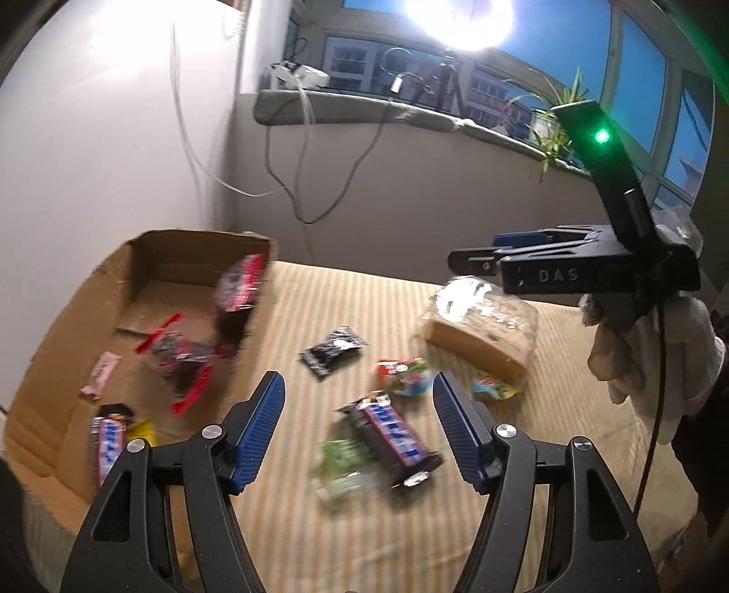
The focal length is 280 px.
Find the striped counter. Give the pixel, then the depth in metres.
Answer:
[573, 380], 0.241 metres

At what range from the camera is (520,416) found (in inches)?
8.15

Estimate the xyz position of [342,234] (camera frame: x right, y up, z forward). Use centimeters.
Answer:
(-3.7, 16.0, 64.4)

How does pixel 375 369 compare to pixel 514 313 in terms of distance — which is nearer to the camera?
pixel 375 369

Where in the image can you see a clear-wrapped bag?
(483, 329)

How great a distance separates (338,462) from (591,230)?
0.797ft

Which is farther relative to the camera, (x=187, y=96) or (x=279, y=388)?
(x=187, y=96)

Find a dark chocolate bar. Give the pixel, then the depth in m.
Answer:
[394, 440], 0.164 m

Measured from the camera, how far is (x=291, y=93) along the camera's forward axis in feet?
1.398

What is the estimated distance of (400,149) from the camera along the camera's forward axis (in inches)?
20.08

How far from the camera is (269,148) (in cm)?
50.2

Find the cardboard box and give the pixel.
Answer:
(59, 347)

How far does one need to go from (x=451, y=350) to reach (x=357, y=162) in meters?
0.445

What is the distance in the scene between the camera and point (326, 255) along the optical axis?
0.680m

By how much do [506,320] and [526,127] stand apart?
2.093 feet

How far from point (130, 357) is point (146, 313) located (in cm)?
5.2

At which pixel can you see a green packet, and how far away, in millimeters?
(342, 461), 160 millimeters

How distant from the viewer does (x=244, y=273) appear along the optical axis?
187 millimetres

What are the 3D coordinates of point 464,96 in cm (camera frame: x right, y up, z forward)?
(26.8, 51.9, 52.7)

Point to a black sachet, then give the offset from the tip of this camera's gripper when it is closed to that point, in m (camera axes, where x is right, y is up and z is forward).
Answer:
(333, 351), offset (-0.020, -0.004, 0.092)

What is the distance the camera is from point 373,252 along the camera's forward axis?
67.3 centimetres

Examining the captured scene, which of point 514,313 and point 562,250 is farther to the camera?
point 514,313

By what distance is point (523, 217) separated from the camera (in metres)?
0.592
